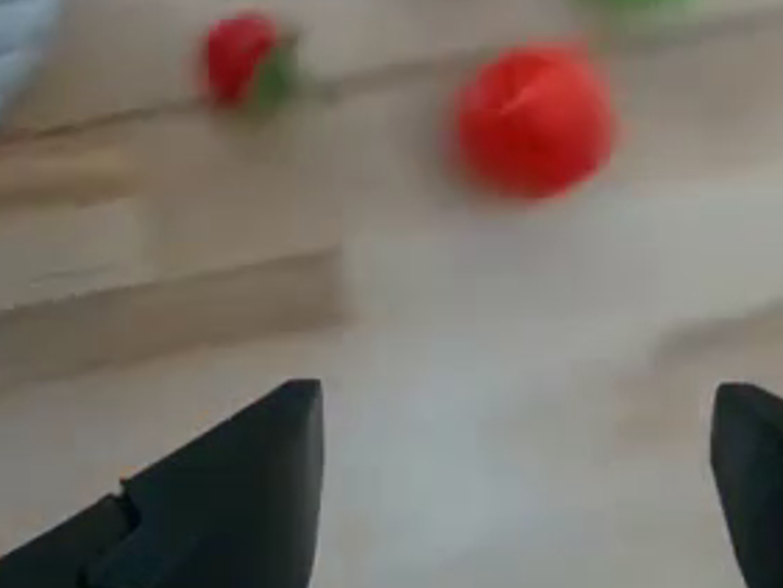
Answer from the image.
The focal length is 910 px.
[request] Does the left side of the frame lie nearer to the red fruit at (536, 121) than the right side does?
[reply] no
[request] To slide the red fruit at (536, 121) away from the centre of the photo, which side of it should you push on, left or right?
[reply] left
